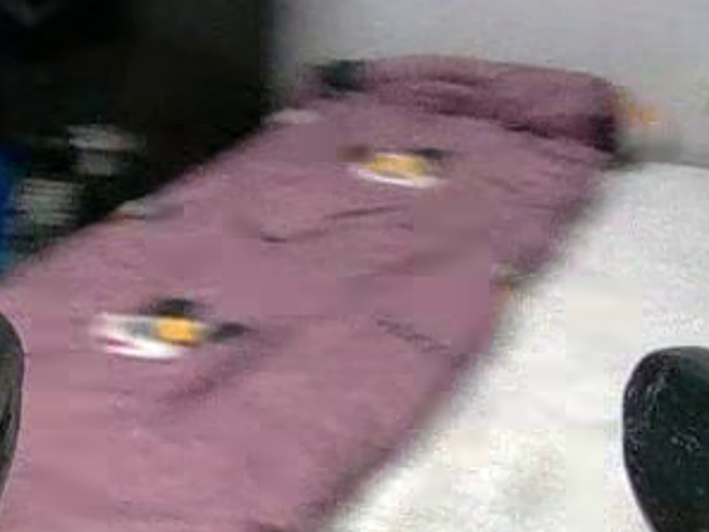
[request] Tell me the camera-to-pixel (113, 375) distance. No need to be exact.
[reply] about 30 inches
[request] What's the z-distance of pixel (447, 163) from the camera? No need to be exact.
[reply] about 48 inches
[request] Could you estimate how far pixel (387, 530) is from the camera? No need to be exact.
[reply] about 26 inches
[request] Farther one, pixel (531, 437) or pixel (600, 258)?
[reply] pixel (600, 258)
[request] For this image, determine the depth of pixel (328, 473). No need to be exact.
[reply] about 26 inches
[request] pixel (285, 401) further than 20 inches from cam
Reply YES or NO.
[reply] YES
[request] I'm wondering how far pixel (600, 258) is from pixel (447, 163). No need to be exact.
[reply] about 10 inches
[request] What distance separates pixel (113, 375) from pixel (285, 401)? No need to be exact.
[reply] about 6 inches
